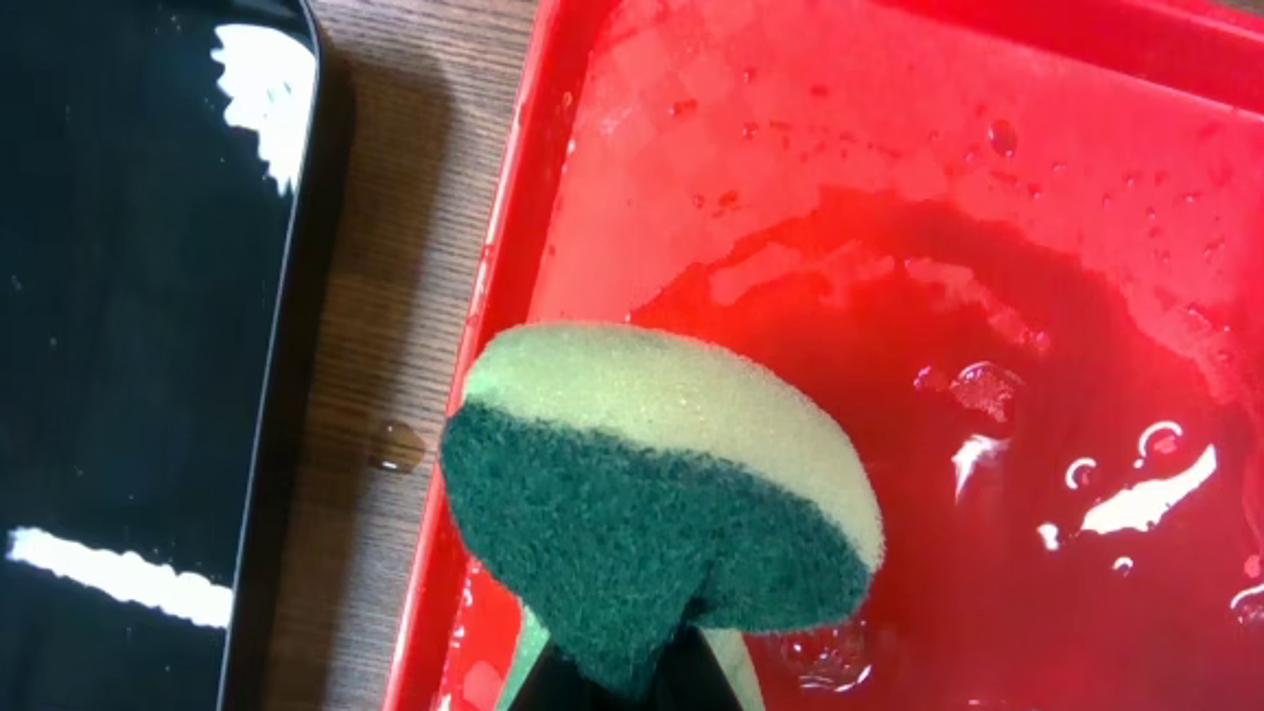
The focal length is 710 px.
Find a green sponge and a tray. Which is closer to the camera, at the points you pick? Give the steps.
Green sponge: pixel (665, 506), depth ~ 7.1 cm
Tray: pixel (972, 204), depth ~ 19.3 cm
Comparison: 7.1 < 19.3
Answer: green sponge
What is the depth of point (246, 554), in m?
0.190
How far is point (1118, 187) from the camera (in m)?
0.192
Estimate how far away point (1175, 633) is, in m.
0.216
